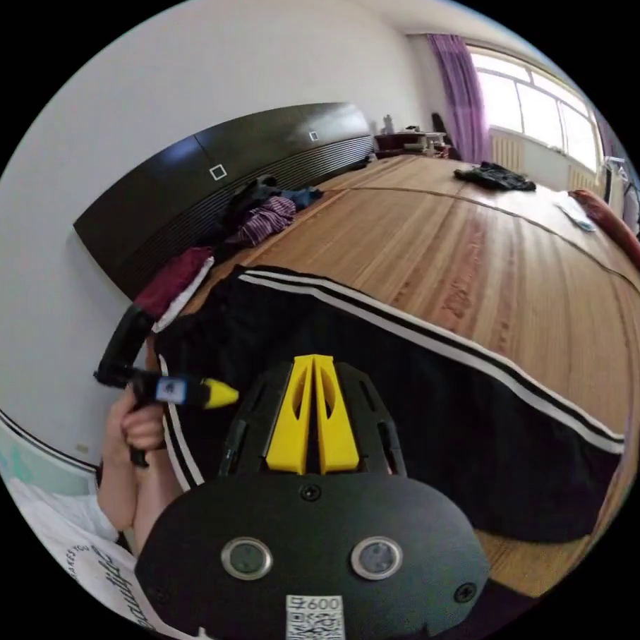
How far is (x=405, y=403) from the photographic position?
24.7cm

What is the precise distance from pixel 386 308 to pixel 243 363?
0.288 metres

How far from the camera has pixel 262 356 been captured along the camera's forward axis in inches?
14.06

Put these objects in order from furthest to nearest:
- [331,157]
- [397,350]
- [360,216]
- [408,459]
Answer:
[331,157], [360,216], [397,350], [408,459]

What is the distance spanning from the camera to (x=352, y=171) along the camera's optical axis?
130.9 cm

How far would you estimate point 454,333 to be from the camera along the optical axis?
0.979 feet

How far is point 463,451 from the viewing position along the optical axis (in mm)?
181

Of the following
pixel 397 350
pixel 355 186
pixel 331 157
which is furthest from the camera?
pixel 331 157

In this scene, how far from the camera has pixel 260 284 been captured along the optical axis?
510 millimetres

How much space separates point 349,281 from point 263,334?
0.724 ft

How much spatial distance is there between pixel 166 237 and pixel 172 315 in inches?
22.41

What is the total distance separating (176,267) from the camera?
624 millimetres

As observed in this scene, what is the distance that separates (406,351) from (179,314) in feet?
2.219

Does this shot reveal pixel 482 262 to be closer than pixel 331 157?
Yes

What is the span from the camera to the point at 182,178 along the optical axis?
0.745 m

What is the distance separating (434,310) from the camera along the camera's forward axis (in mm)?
338

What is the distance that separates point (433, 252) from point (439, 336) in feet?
0.834

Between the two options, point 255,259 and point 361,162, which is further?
point 361,162

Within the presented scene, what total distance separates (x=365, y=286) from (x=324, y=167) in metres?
1.406

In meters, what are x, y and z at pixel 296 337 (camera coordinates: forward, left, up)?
(0.368, 0.043, -0.032)

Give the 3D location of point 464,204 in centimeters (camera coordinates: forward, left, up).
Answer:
(56.5, -54.0, 43.6)

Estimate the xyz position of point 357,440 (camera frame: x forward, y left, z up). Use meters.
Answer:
(0.063, -0.014, -0.043)
